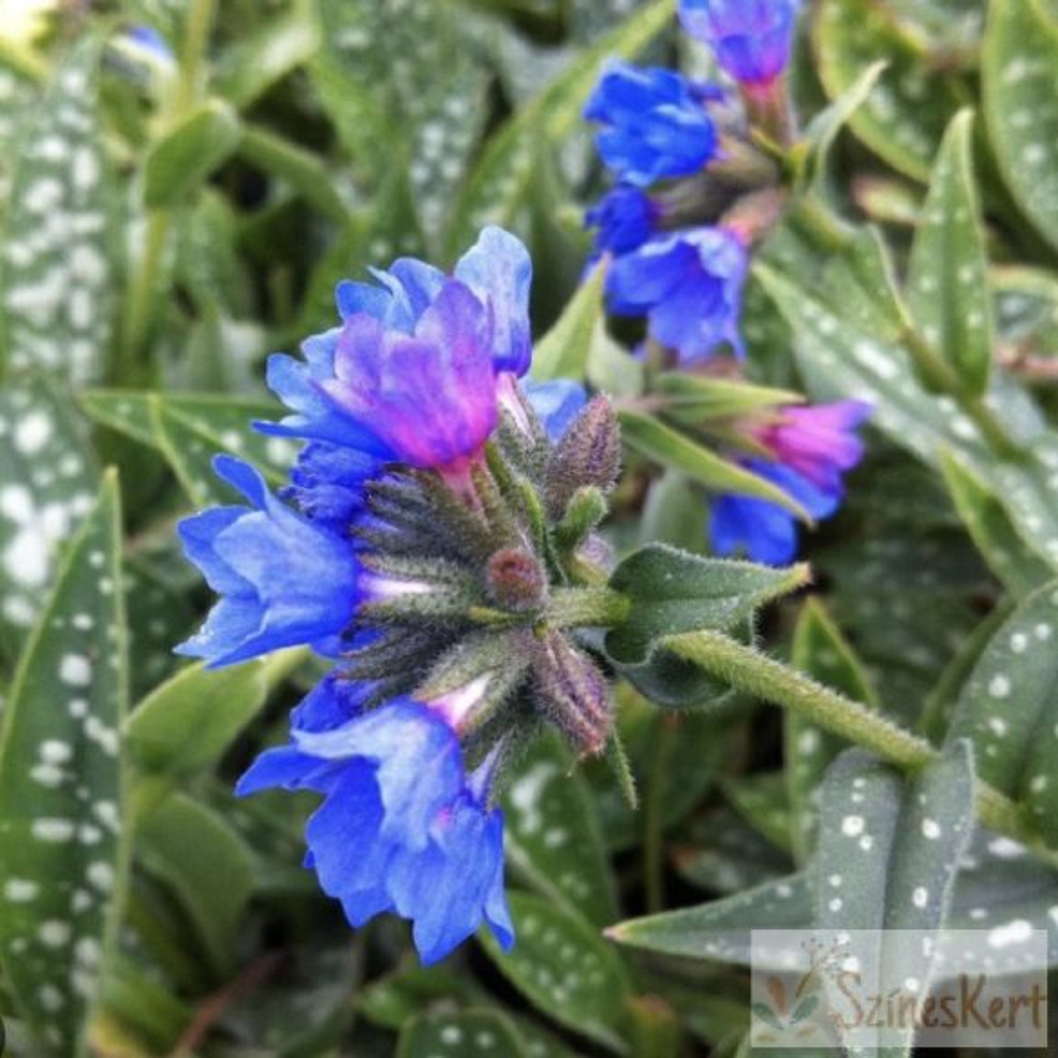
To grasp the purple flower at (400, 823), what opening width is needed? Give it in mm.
It measures about 18 mm.
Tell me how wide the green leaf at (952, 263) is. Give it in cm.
Best guess: 1.0 cm.
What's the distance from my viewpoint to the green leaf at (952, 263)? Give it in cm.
Estimated at 29.9 cm.
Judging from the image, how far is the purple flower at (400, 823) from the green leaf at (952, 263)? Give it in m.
Just about 0.143 m.
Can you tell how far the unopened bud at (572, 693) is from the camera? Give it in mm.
The depth is 205 mm.
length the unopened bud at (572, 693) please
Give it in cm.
About 1.2 cm.
